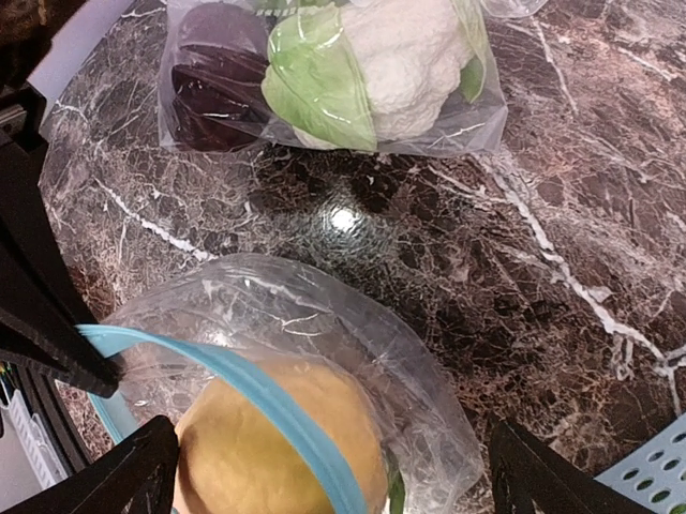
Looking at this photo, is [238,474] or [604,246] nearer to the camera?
[238,474]

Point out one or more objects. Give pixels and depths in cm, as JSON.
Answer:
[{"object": "fruit", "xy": [248, 462], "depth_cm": 8.1}, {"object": "white cauliflower", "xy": [413, 48], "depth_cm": 12.5}]

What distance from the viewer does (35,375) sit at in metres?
0.29

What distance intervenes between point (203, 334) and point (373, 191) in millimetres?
133

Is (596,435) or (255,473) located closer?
(255,473)

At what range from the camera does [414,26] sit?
0.12m

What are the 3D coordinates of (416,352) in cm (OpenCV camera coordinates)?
(4.2, 4.8, 17.7)

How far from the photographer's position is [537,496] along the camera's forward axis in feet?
0.21

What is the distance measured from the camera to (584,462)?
0.13m

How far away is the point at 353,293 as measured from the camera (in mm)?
195

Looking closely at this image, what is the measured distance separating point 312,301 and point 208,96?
0.12m

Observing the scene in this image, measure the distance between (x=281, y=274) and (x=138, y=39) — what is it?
0.38m

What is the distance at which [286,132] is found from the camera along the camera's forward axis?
162mm

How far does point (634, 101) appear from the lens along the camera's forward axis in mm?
159

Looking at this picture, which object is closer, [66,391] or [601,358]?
[601,358]

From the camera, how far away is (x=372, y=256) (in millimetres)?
197

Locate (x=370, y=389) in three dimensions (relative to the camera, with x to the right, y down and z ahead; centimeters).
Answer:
(1.9, 6.7, 18.0)

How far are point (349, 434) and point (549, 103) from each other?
0.21 m
